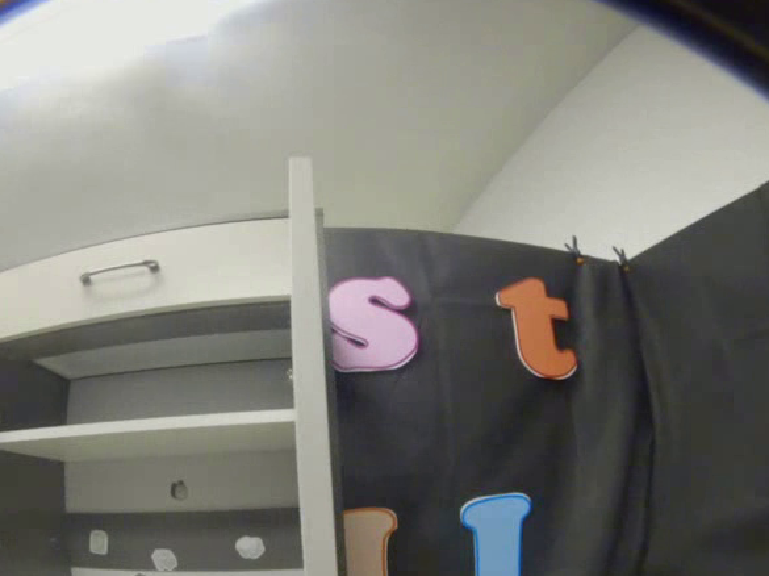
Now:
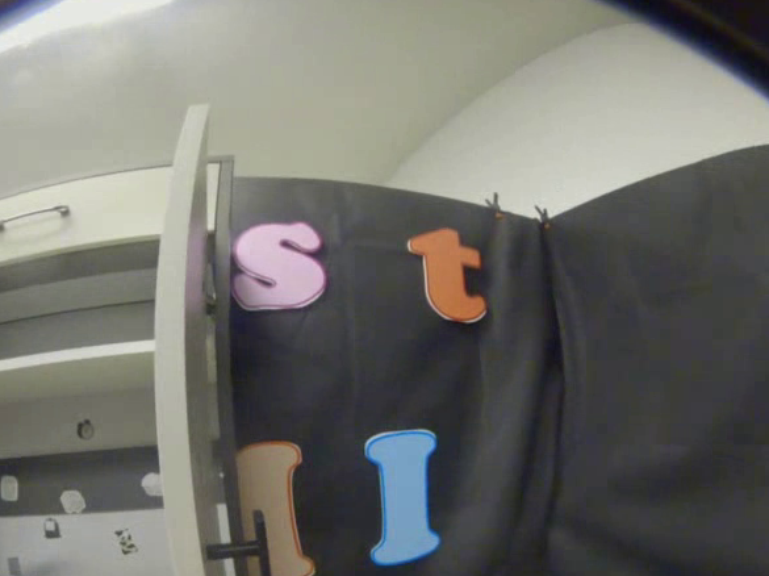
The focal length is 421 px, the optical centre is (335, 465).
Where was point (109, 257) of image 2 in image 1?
[202, 318]
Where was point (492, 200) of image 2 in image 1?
[571, 244]
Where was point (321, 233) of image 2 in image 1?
[409, 288]
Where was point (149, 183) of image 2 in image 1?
[238, 240]
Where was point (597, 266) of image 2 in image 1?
[679, 311]
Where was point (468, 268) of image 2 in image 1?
[557, 320]
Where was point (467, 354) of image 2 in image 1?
[559, 412]
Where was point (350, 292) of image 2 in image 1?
[442, 351]
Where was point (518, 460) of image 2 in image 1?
[610, 519]
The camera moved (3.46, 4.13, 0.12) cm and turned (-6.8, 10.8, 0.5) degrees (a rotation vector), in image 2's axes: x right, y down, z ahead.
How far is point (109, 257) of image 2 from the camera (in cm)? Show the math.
Match in image 1: (202, 318)
Lens distortion: too large to triangulate
Depth by eye ≈ 43.4 cm
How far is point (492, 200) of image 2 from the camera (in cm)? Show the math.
Match in image 1: (571, 244)
Lens distortion: too large to triangulate
Depth by eye ≈ 91.0 cm
